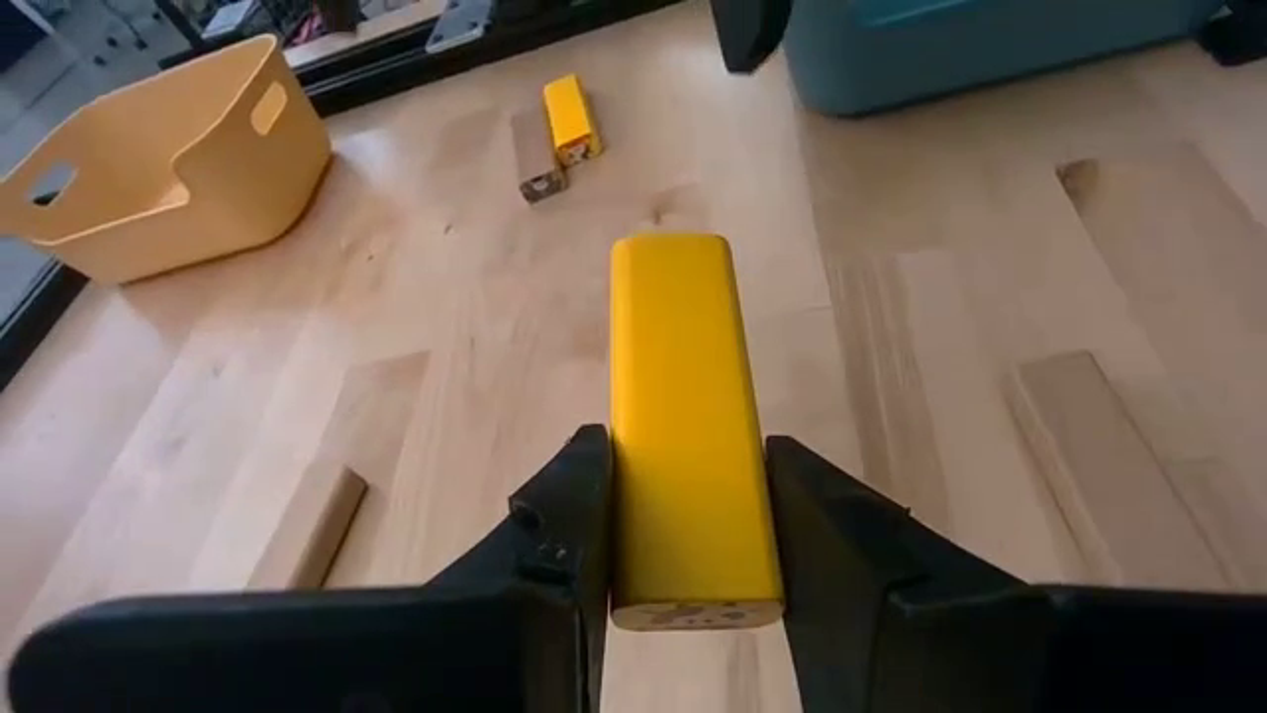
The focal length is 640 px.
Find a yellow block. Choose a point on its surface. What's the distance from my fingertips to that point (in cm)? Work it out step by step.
Where the fingertips would meet: at (698, 475), depth ≈ 11.0 cm
Yellow block: at (683, 407), depth ≈ 10.6 cm
Forward = object depth − fingertip depth = 10.6 − 11.0 = -0.4 cm
Right of the fingertips ≈ -0.3 cm
Down from the fingertips ≈ -1.2 cm
Straight-line distance = √(forward² + right² + down²) = √((-0.4)² + (-0.3)² + (-1.2)²) = 1.3 cm
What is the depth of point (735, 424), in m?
0.10
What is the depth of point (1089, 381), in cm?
19.5
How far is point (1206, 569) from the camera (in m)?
0.17
